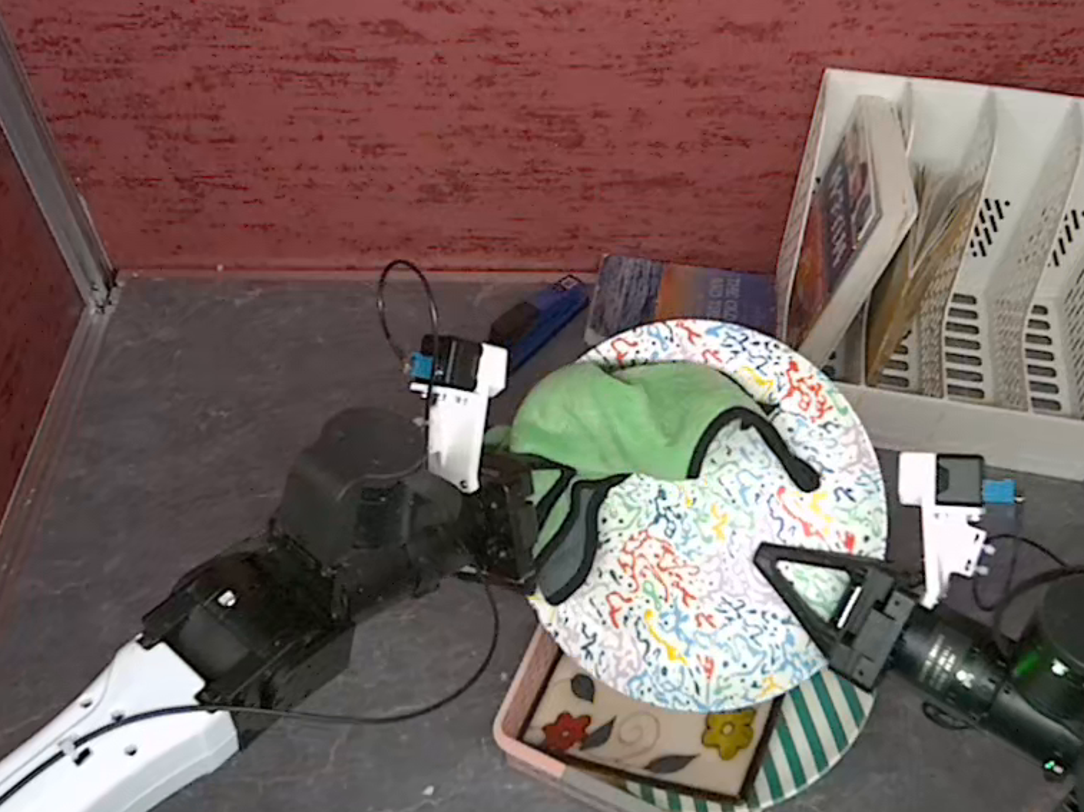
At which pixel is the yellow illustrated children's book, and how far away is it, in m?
(938, 232), 0.959 m
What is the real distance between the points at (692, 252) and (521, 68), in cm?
32.7
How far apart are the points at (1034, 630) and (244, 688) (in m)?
0.39
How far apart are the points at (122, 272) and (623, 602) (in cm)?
84.6
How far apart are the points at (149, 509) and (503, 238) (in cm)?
49.5
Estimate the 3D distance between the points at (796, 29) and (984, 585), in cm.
60.7
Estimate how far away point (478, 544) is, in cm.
63.1
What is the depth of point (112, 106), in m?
1.09
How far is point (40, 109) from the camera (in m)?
1.08
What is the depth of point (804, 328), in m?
1.09
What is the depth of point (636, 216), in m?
1.20
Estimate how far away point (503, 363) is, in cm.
64.3
